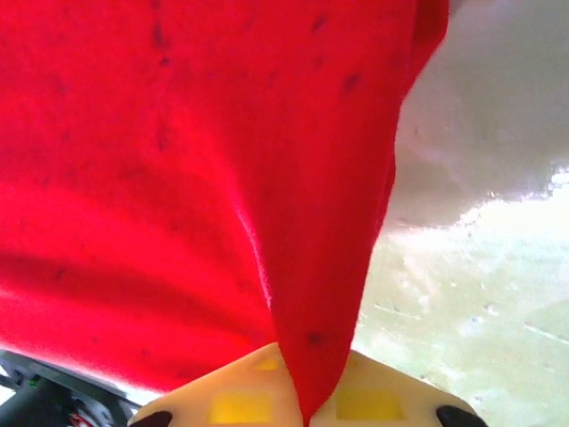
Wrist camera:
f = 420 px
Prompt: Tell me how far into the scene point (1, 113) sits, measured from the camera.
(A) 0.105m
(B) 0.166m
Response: B

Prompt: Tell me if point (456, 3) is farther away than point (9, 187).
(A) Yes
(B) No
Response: B

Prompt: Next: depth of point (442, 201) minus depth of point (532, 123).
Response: 0.022m.

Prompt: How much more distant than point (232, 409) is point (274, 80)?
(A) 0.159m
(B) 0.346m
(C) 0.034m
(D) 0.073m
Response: C

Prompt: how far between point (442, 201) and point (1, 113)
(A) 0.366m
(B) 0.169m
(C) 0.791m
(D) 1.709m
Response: B

